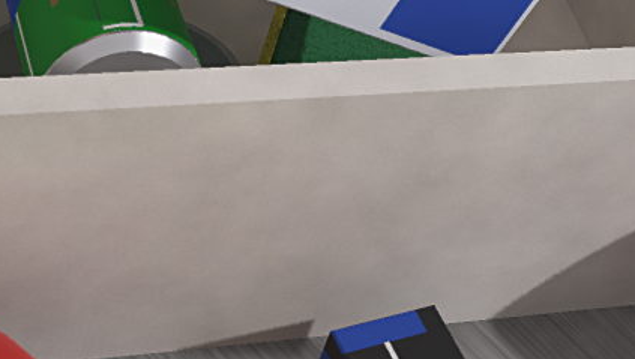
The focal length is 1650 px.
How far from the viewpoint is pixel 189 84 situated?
1.473 feet

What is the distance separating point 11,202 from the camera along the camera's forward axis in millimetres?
456

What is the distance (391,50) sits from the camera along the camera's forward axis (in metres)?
0.582

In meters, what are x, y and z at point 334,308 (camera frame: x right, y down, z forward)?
(0.005, 0.042, 0.543)

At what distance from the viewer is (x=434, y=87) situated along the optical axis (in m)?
0.469

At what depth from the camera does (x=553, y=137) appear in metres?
0.501

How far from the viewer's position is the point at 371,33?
0.486 metres

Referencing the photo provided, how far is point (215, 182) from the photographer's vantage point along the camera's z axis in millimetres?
474

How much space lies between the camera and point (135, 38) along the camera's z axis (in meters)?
0.488

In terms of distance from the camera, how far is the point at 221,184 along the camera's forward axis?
1.559 ft
